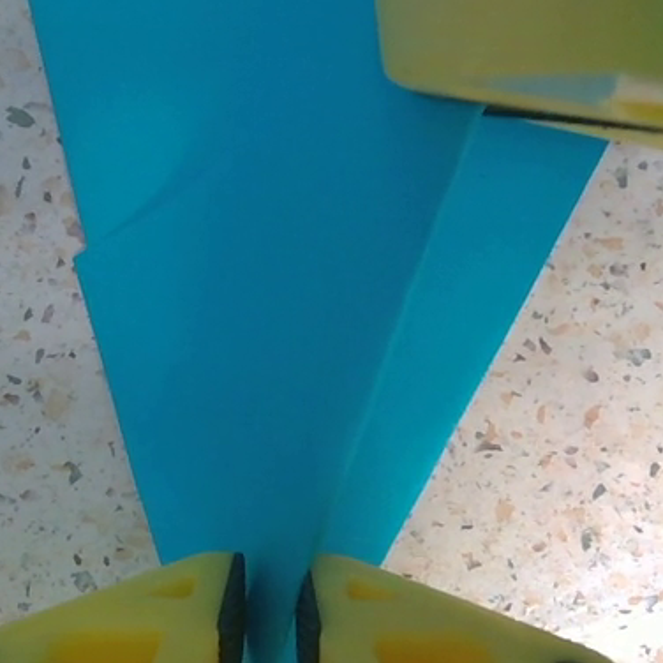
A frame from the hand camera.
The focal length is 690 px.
what in-plane offset gets the end effector aligned with the creased teal paper sheet near column 321, row 238 in the wrist cam view
right by 0.007 m and up by 0.039 m
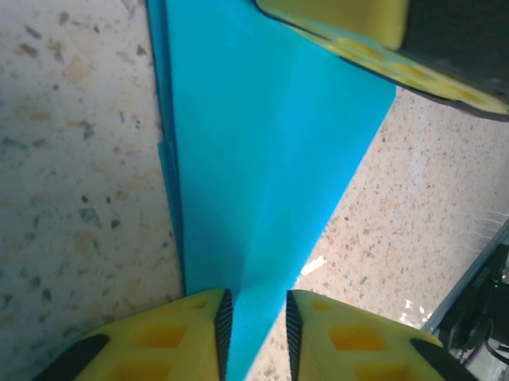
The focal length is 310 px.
what in-plane offset gets the end effector aligned with the creased teal paper sheet near column 271, row 121 in the wrist cam view
right by 0.003 m and up by 0.049 m
